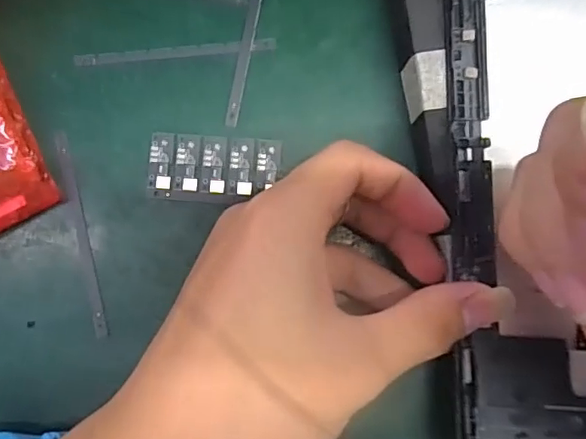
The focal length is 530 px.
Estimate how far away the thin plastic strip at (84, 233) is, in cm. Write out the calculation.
Opposite edges: (58, 131), (103, 338)
Actual size ~ 9.5 cm
Apparent size = sqrt((103 - 58)**2 + (338 - 131)**2) = 212 px
Distance = focal length * actual size / apparent size = 530 * 9.5 / 212 = 23.8 cm
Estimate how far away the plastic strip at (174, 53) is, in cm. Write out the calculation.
Opposite edges: (73, 62), (275, 45)
Actual size ~ 9.4 cm
Apparent size = sqrt((275 - 73)**2 + (62 - 45)**2) = 203 px
Distance = focal length * actual size / apparent size = 530 * 9.4 / 203 = 24.5 cm
